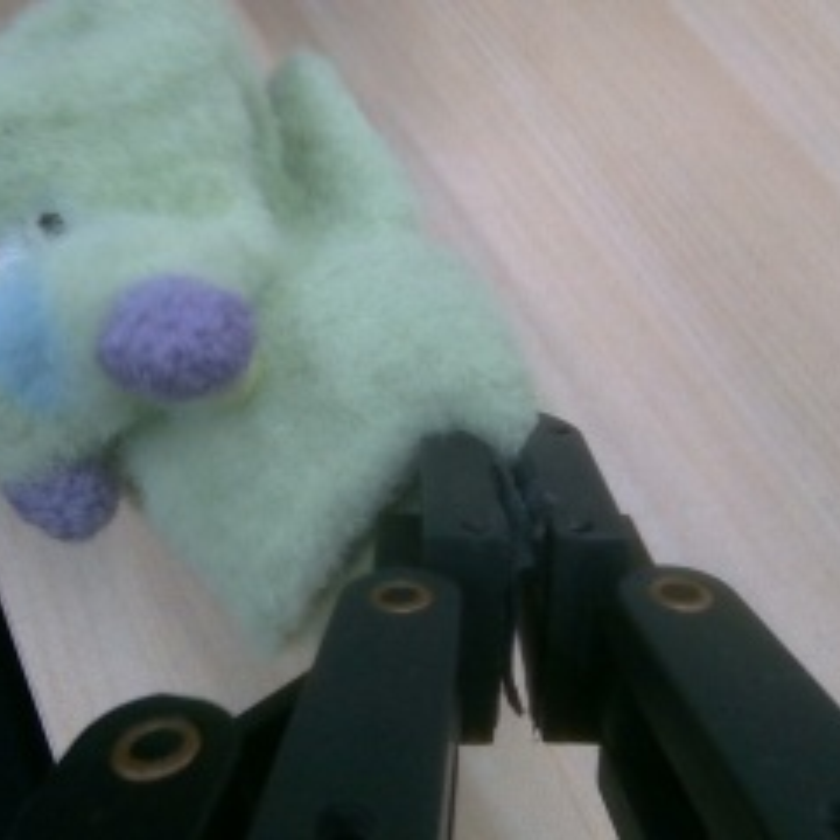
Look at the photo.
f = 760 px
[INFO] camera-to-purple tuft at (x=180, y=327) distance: 0.092 meters
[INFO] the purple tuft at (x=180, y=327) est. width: 0.018 meters
